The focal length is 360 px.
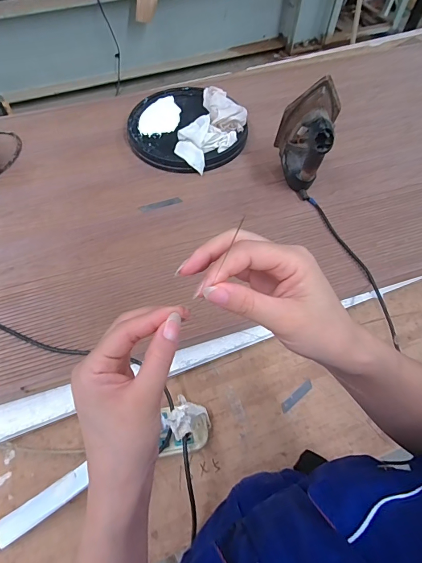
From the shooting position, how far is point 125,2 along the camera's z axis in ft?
6.437

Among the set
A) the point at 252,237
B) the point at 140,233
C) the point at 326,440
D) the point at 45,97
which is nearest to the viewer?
the point at 252,237

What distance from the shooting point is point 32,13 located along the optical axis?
1.924 m

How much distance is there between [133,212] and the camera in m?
0.815

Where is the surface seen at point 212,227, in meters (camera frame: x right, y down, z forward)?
(0.003, -0.123, 0.791)

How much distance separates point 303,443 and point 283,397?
0.082 meters

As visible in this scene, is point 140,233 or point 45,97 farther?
point 45,97

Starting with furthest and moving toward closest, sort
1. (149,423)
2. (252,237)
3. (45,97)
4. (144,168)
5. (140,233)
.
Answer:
1. (45,97)
2. (144,168)
3. (140,233)
4. (252,237)
5. (149,423)

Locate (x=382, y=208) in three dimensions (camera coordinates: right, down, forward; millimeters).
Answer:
(399, -172, 828)

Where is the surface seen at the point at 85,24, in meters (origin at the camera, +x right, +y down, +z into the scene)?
(-0.764, -1.558, 2.015)

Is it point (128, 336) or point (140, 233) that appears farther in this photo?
point (140, 233)

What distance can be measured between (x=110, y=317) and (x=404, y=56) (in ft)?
4.341

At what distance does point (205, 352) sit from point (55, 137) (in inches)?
28.39

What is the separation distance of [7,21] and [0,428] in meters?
2.342

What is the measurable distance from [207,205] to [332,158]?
1.246ft

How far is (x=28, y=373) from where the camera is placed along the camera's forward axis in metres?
0.626

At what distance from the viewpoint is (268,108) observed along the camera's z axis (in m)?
0.993

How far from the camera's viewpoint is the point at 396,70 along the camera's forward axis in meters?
1.220

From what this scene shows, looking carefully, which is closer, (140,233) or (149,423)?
(149,423)

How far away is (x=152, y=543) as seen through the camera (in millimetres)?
588

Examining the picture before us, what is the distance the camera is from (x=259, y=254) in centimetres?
23.3

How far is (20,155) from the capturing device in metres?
0.891

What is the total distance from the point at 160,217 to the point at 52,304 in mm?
297
